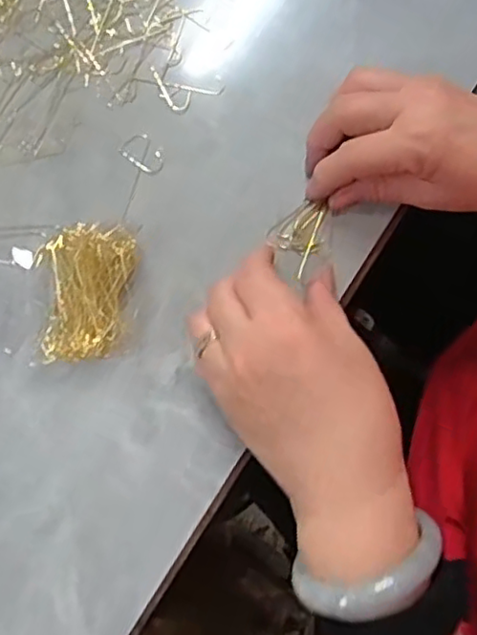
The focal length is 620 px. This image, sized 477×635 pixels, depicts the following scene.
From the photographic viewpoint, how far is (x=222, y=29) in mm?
378

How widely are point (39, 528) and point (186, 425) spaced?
9.1cm

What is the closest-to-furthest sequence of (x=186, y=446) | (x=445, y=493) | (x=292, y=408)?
1. (x=292, y=408)
2. (x=186, y=446)
3. (x=445, y=493)

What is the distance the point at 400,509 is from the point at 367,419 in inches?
1.48

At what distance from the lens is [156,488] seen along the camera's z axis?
1.180ft

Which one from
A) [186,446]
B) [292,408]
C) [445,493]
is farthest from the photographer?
[445,493]

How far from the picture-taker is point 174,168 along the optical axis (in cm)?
37.2

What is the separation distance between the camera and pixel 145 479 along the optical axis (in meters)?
0.360

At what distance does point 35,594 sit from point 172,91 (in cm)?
28.4

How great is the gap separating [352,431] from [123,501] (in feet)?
0.466

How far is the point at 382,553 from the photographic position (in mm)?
275

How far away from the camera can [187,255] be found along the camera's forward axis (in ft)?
1.200

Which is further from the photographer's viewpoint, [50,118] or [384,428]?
[50,118]

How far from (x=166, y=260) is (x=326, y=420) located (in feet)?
0.459

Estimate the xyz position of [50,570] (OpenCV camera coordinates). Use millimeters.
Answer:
(-94, 124, 362)

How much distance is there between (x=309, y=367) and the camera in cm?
28.2

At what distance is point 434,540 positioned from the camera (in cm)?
28.6

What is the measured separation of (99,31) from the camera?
38.8 cm

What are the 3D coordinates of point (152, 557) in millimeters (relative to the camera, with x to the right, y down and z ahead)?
(-42, 118, 357)

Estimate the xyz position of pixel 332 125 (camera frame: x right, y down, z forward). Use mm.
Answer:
(51, -104, 322)

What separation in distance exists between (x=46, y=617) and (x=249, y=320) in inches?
7.45

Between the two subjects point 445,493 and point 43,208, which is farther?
point 445,493

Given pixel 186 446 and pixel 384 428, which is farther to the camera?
pixel 186 446
